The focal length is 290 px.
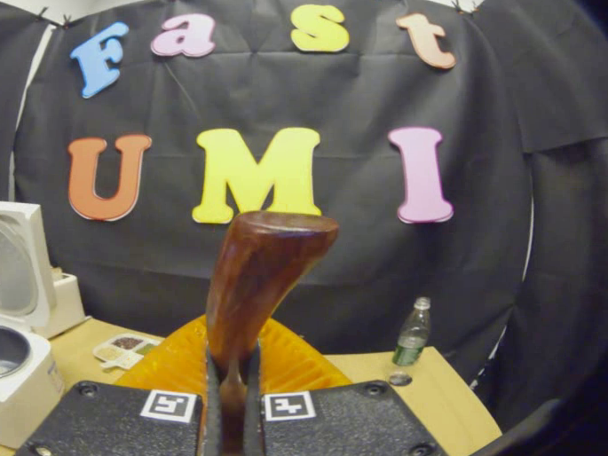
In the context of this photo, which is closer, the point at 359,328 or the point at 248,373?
the point at 248,373

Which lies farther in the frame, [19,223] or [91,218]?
[91,218]

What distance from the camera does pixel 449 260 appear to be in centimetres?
79.9

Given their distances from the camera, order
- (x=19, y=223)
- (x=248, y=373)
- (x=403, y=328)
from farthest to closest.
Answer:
(x=403, y=328) → (x=19, y=223) → (x=248, y=373)

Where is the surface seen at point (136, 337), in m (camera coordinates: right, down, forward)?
(-0.432, 0.359, 0.633)

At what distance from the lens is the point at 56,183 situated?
2.341 feet

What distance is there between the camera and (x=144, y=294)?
0.738 m

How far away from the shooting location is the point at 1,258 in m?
0.249

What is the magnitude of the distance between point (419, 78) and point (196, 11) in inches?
35.06

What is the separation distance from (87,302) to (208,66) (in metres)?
1.011

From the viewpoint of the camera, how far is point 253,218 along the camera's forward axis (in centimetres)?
8.1

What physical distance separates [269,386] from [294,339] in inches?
1.40

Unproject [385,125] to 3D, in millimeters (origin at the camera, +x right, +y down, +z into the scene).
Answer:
(262, -336, 792)

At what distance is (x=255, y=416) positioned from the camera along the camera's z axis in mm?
67

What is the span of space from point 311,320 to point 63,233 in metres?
0.874

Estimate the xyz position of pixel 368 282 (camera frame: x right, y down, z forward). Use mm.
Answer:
(190, 175, 792)

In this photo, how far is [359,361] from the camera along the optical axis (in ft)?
2.133

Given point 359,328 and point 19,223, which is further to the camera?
point 359,328

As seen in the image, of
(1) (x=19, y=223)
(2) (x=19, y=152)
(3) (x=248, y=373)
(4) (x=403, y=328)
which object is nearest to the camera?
(3) (x=248, y=373)

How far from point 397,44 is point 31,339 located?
52.95 inches

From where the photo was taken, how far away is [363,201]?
31.09 inches

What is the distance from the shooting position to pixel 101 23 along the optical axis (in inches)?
27.29

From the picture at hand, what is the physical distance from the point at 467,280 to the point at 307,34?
41.32 inches
